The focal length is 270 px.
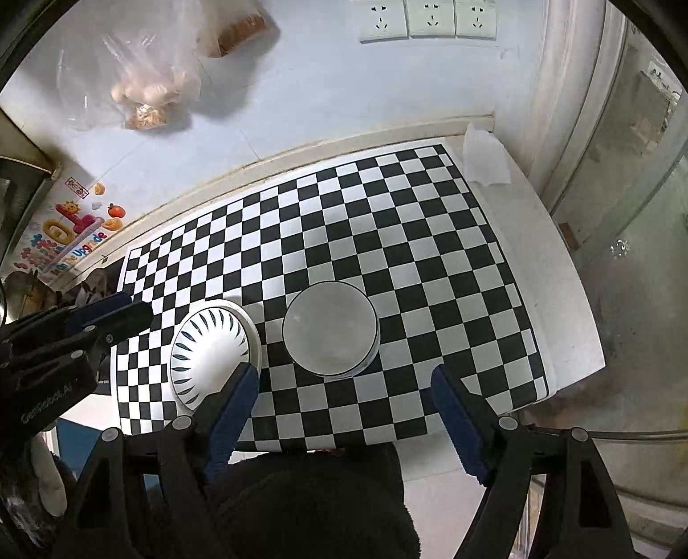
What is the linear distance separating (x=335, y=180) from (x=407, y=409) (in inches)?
17.17

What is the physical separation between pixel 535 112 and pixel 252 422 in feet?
2.443

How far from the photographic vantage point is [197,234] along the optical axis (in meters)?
0.563

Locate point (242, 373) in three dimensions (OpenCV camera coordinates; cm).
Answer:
(-4.2, 3.8, 10.3)

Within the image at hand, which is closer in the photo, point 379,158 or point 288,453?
point 288,453

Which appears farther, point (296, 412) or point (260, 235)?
point (260, 235)

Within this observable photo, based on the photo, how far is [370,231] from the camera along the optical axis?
46.3 cm

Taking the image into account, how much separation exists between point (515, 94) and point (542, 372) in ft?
1.831

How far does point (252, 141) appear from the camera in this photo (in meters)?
0.505

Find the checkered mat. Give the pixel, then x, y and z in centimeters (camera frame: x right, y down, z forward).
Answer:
(390, 223), at (7.9, -9.6, 46.1)

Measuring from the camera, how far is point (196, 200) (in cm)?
59.6

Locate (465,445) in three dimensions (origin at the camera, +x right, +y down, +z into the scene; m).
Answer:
(0.042, 0.056, 0.074)

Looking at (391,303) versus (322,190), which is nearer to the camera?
(391,303)

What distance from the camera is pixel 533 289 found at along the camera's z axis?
358 millimetres

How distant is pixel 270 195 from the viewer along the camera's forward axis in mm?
554

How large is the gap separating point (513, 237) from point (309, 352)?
14.79 inches

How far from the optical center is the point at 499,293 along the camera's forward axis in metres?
0.369

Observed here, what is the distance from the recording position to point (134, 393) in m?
0.429
